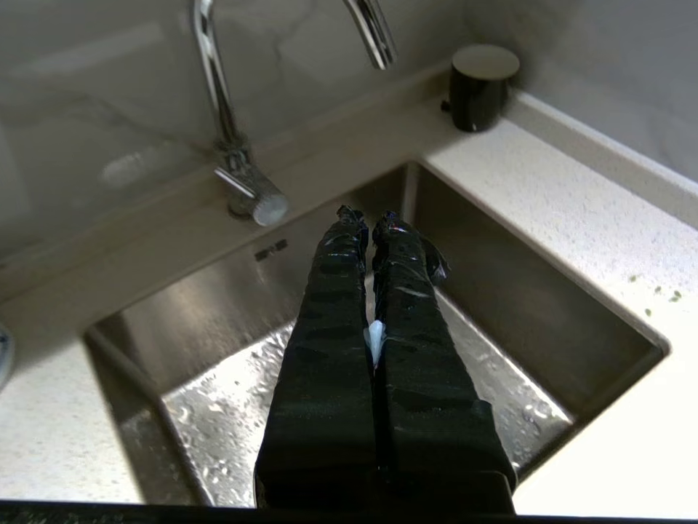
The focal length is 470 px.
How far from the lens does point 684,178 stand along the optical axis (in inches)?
23.06

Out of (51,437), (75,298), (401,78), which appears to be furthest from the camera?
(401,78)

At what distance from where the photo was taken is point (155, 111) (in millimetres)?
523

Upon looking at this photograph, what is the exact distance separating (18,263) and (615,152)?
74.0 cm

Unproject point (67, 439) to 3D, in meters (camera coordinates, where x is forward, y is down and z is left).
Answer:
(0.434, 0.168, 0.265)

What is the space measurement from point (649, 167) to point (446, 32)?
0.337 metres

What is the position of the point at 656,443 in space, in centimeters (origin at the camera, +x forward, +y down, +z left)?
(43.2, 16.1, -27.2)

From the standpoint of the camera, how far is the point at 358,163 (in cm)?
68.9

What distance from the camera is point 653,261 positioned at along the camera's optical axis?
1.851 ft

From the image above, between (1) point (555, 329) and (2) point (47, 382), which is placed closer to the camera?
(2) point (47, 382)

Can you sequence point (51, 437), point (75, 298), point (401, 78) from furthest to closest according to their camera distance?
point (401, 78) → point (75, 298) → point (51, 437)

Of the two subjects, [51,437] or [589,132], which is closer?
[51,437]

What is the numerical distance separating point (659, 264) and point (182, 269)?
21.77 inches

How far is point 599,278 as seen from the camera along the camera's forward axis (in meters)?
0.551

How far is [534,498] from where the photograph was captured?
405 mm

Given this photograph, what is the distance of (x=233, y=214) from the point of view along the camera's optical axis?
2.018 ft

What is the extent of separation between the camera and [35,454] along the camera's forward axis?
1.395 ft

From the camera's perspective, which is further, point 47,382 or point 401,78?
point 401,78

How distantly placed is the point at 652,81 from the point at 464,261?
0.306 metres

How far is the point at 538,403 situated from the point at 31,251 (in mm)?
673

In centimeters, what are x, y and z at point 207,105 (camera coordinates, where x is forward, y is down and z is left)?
(55.5, -18.3, 16.4)

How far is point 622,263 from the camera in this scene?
564 millimetres

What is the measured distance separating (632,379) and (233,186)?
0.494 meters
